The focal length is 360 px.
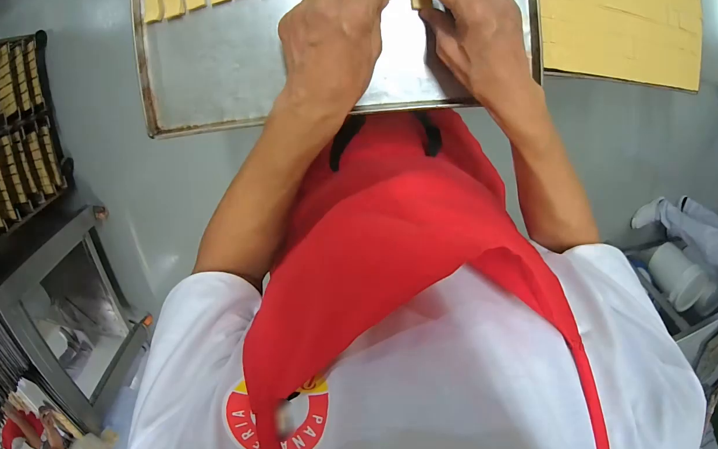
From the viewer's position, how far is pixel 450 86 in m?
0.347

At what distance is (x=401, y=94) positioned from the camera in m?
0.353

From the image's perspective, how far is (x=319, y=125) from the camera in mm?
287

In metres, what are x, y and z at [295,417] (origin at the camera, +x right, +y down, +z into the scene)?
(-0.036, 0.111, 0.182)

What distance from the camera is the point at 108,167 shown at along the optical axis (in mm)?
1349

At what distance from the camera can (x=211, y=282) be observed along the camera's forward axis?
292 millimetres

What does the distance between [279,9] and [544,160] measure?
29.8cm

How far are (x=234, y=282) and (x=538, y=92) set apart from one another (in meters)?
0.322

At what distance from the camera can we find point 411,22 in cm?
31.5

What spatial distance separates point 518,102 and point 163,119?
37.5 centimetres

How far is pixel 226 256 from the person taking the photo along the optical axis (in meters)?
0.344

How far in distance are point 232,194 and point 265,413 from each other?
0.213m

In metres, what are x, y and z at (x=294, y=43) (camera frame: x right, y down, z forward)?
(-0.053, -0.144, 0.258)

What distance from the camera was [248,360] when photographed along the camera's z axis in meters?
0.222

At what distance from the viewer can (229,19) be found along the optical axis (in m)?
0.305

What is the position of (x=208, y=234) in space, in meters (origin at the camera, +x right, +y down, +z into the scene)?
(-0.156, 0.013, 0.350)
